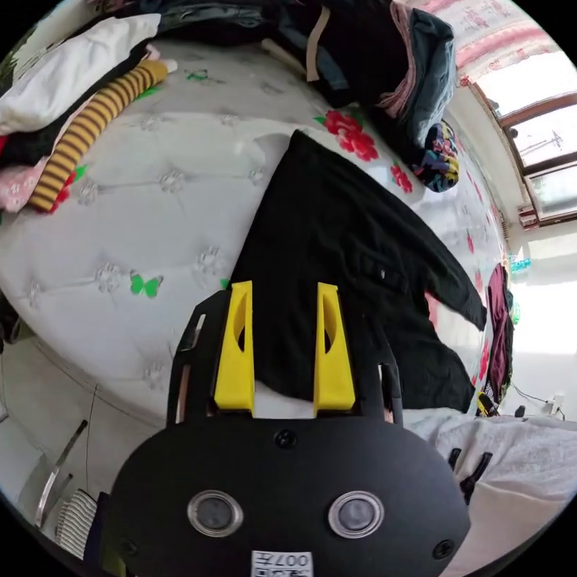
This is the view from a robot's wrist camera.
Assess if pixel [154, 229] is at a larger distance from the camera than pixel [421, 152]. nope
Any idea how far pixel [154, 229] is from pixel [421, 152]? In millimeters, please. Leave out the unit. 620
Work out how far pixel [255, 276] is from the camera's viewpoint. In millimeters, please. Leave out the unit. 253
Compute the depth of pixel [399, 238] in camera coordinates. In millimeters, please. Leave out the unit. 371
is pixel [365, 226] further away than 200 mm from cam yep
